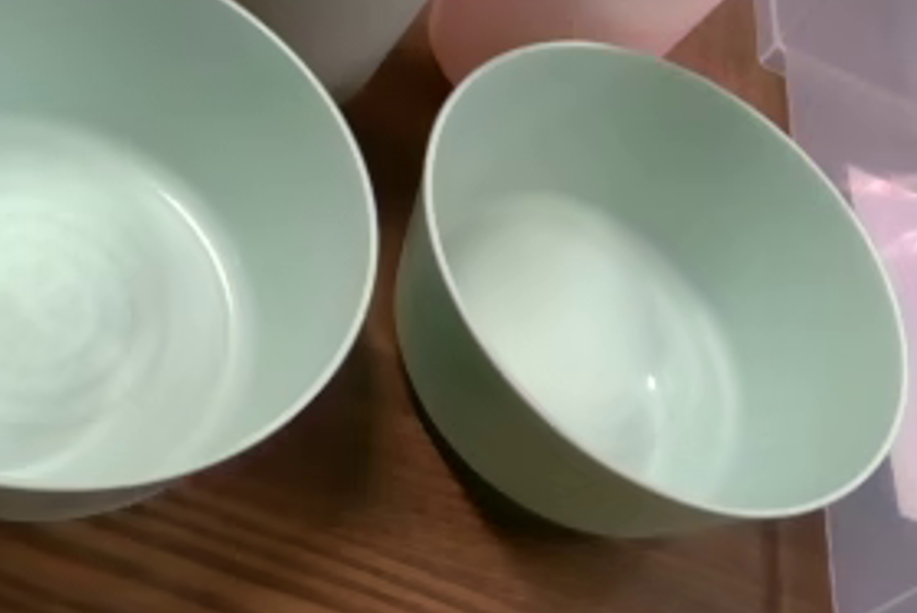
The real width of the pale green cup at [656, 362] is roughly 112 millimetres.
